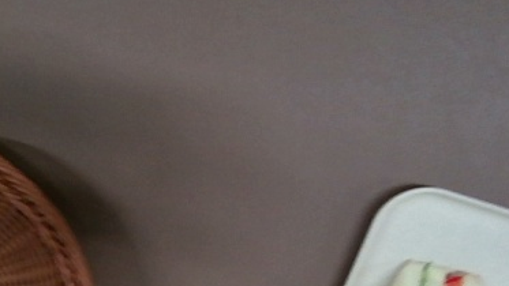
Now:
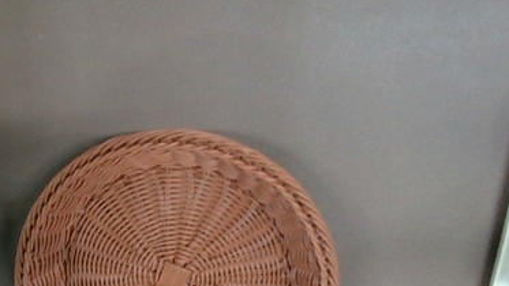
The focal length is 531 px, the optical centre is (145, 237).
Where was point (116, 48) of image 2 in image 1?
out of view
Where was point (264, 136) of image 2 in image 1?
[71, 164]
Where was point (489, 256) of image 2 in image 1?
out of view
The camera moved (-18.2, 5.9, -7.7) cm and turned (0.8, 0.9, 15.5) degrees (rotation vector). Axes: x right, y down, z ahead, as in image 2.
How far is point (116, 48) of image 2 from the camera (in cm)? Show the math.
Match in image 1: out of view, so can't triangulate
Estimated depth ≈ 47.1 cm
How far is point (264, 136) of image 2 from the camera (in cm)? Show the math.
Match in image 1: (71, 164)
Lens distortion: small
Without the rotation = (71, 164) rotated by (-0.8, -0.9, -15.5) degrees = (47, 195)
Disparity in x = 47 - 264 = -217 px
Pixels from centre = 47 - 145 = -98 px
Depth = (focal length × move right - pixels from centre × move ahead) / disparity = (531 × (-18.2) - (-98) × (-7.7)) / (-217) = (-9664.2 - 754.6) / (-217) = -10418.8 / (-217) = 48.0 cm
